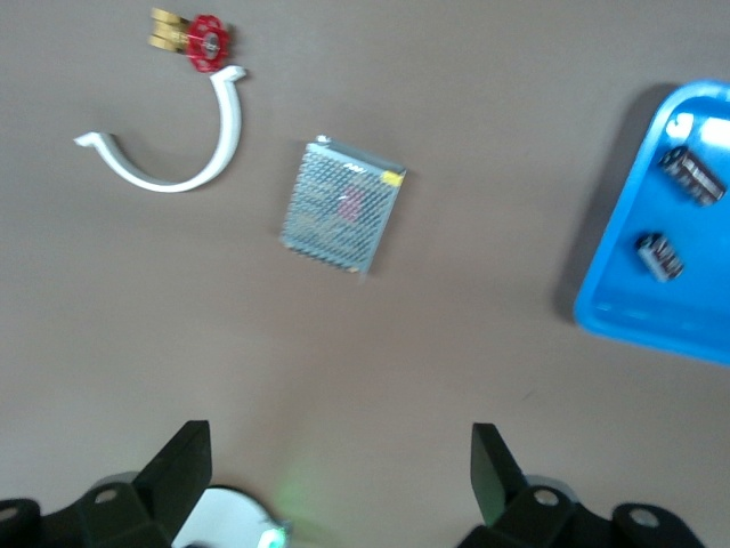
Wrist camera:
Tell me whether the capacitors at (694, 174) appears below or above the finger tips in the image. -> The capacitors at (694, 174) appears above the finger tips in the image.
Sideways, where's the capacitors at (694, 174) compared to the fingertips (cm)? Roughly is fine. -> 32 centimeters right, approximately.
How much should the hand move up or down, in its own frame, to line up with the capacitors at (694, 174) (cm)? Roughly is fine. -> Move 14 centimeters up.
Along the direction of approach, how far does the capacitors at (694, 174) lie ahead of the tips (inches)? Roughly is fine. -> 11 inches.
